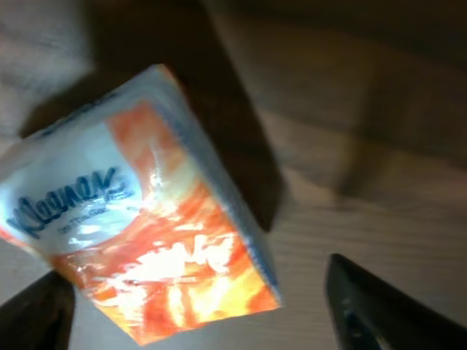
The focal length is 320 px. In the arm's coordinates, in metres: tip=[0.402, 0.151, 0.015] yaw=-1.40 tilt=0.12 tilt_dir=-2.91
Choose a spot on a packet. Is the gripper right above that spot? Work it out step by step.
Packet: pixel (109, 195)
Going straight down, the gripper lands at: (191, 288)
Offset right in the picture ≈ -0.018 m
Offset up in the picture ≈ 0.040 m
Picture right, in the arm's axes = (cos(yaw), sin(yaw)) = (cos(-1.40), sin(-1.40)) = (0.170, -0.985)
Picture up, in the arm's axes = (-sin(yaw), cos(yaw)) = (0.985, 0.170)
Move = offset right × picture right + offset up × picture up = -0.018 × (0.170, -0.985) + 0.040 × (0.985, 0.170) = (0.036, 0.025) m
Goal = tip + move = (0.402, 0.151) + (0.036, 0.025) = (0.438, 0.176) m
Length of the move = √(0.036² + 0.025²) = 0.044 m
Lined up (within 0.02 m)? 0.044 ≥ 0.02, so no
